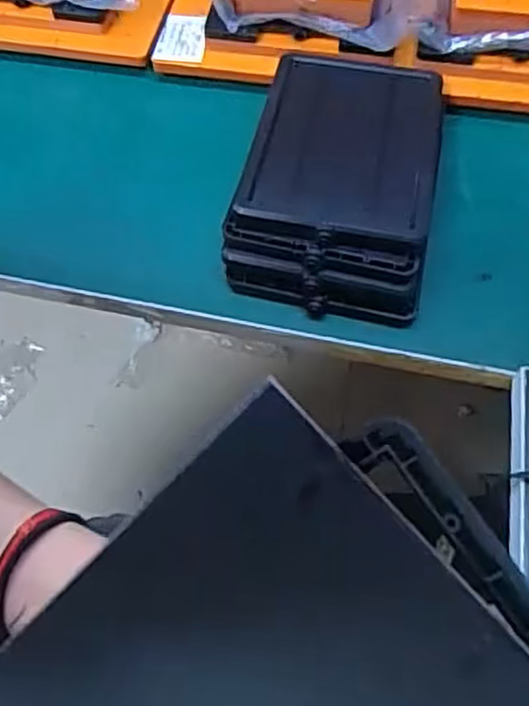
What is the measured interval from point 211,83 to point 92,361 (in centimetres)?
81.1

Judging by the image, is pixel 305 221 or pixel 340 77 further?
pixel 340 77

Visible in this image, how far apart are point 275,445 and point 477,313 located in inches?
11.40

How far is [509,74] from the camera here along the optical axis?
19.85 inches

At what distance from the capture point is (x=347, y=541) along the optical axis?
0.606ft

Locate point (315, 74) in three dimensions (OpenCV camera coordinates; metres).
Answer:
(0.037, -0.204, 0.497)

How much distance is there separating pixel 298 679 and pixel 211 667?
2.2 cm

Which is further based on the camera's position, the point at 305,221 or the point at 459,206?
the point at 459,206

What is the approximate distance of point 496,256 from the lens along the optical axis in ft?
1.53

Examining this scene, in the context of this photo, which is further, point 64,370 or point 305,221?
point 64,370

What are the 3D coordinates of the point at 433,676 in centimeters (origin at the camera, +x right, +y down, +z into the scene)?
(3.9, 7.3, 18.2)

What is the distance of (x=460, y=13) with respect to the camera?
1.602 feet

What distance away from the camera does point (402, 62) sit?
1.644ft

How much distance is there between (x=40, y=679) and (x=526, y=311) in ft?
1.14

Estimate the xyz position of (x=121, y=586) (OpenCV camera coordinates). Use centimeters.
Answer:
(-3.7, 5.9, 19.5)

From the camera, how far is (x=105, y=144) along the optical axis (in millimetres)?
572

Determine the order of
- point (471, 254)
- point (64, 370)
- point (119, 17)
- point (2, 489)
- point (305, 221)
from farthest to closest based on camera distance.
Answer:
point (64, 370), point (119, 17), point (471, 254), point (305, 221), point (2, 489)

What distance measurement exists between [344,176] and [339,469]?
302 millimetres

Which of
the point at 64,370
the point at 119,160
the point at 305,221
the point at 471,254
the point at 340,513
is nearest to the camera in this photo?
the point at 340,513

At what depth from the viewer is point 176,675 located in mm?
194

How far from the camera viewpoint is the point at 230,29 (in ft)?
1.68

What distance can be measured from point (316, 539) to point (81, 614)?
0.07 metres

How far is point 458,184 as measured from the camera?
0.49 metres
